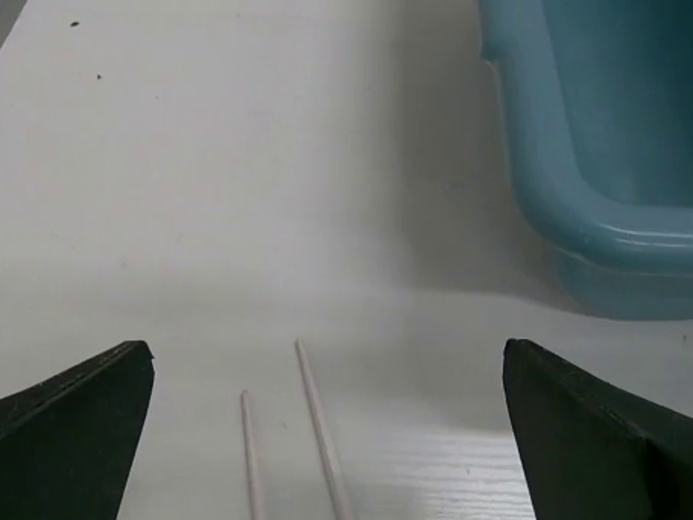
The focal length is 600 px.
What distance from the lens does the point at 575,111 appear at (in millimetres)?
299

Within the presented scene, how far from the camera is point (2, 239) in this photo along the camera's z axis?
0.26 metres

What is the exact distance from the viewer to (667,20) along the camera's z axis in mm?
338

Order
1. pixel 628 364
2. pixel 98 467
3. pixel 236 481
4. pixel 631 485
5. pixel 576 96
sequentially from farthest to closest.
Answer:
pixel 576 96 → pixel 628 364 → pixel 236 481 → pixel 98 467 → pixel 631 485

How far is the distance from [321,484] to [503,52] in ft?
0.52

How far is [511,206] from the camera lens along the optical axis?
0.905 ft

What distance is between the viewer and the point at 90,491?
0.11 m

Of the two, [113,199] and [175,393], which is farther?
[113,199]

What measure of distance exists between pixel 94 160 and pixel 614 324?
24.6 cm

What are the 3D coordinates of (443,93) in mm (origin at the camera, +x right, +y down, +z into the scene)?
(51, -88, 319)

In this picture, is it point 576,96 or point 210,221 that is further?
point 576,96

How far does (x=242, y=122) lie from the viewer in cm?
30.3

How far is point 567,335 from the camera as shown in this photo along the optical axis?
9.38 inches

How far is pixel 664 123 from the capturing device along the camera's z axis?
299 mm

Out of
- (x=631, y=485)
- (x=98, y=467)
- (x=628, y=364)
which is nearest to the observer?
(x=631, y=485)

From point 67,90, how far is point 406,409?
0.791ft

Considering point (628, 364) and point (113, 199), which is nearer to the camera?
point (628, 364)

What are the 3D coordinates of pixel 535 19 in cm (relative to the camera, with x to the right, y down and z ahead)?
(6.4, -8.2, 20.5)

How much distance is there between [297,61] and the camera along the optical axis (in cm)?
33.1

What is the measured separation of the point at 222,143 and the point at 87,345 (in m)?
0.12

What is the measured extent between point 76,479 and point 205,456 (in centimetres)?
10.3

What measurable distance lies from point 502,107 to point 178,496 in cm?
16.8

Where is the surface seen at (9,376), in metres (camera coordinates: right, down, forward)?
(-0.128, 0.044, 0.223)
